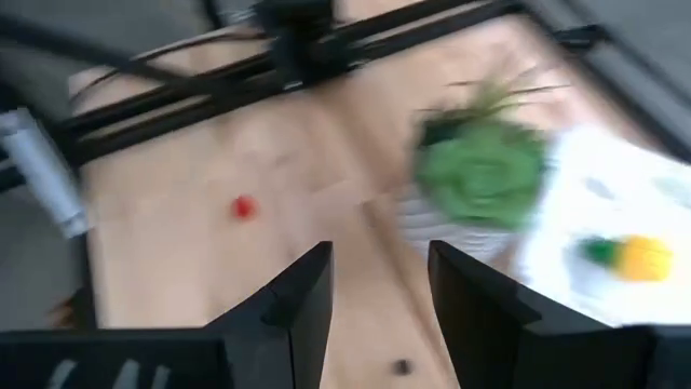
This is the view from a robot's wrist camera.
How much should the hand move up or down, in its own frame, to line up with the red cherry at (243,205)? 110 mm down
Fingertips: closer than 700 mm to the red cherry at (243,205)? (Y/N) Y
